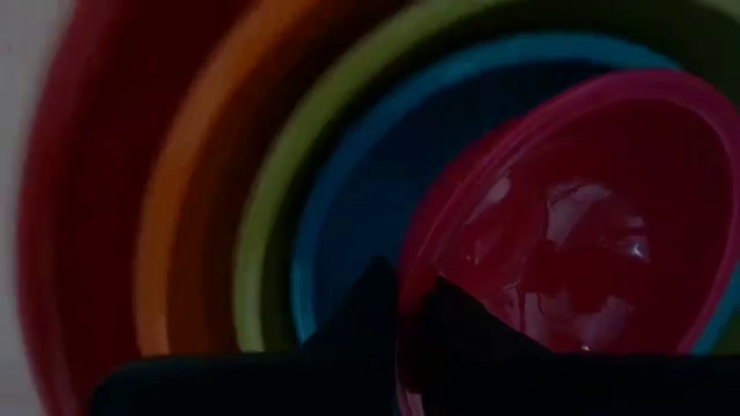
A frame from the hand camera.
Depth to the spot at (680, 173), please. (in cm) 12.0 centimetres.
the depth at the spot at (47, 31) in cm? 15.5 centimetres.
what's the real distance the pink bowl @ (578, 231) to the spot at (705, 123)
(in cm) 4.7 centimetres.
